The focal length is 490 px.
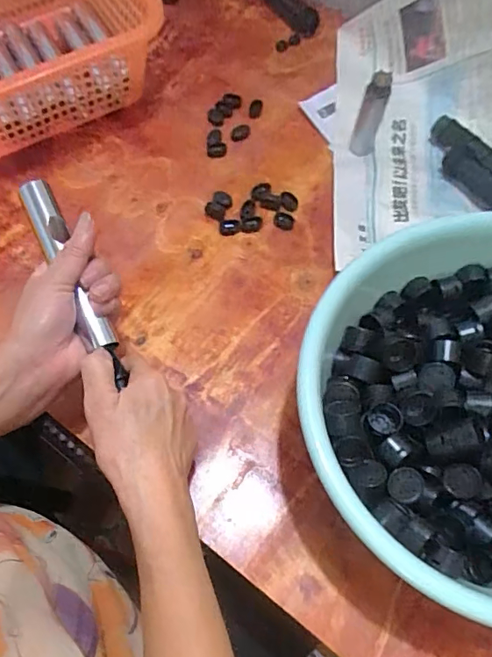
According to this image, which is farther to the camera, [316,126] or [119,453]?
[316,126]

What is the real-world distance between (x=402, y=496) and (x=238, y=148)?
1.351 ft

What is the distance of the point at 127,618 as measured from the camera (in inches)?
15.07

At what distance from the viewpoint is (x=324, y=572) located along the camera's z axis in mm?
369

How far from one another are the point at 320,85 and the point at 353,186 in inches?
5.97

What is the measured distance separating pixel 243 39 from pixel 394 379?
1.614 feet

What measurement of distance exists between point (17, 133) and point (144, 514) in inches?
17.65

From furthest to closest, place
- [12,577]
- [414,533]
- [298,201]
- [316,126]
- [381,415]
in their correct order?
[316,126], [298,201], [381,415], [414,533], [12,577]

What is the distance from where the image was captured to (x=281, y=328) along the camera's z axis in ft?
1.567

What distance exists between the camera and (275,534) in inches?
15.03

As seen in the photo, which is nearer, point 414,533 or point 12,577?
point 12,577

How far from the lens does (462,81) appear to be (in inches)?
23.18

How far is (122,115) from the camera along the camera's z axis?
61.0 centimetres

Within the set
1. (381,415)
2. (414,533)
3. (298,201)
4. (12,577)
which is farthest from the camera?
(298,201)

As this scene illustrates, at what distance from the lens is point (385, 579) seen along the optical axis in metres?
0.374

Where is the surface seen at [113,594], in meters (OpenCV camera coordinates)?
(-0.118, 0.236, 0.392)

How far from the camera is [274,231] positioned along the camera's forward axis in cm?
53.6

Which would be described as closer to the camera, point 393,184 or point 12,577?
point 12,577

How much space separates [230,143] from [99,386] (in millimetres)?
363

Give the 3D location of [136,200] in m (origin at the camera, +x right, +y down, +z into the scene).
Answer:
(-0.120, -0.126, 0.550)

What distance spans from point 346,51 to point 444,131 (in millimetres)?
162

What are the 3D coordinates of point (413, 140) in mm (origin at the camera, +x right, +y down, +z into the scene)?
(176, -190, 607)

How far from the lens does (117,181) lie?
0.561 m
